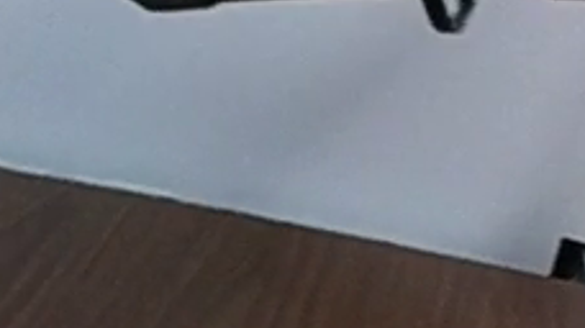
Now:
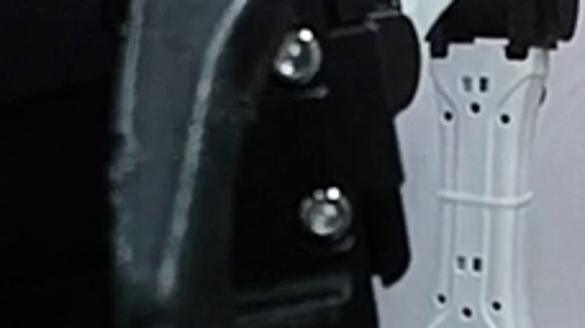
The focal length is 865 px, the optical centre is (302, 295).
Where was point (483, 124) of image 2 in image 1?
out of view
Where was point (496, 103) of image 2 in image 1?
out of view
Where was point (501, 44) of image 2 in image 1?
out of view
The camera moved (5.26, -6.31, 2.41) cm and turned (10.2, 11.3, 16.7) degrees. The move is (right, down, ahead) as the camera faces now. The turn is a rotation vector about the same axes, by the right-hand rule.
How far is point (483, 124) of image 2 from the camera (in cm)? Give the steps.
In image 1: out of view, so can't triangulate
Depth ~ 46.8 cm
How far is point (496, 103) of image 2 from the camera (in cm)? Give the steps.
In image 1: out of view, so can't triangulate
Depth ~ 46.3 cm
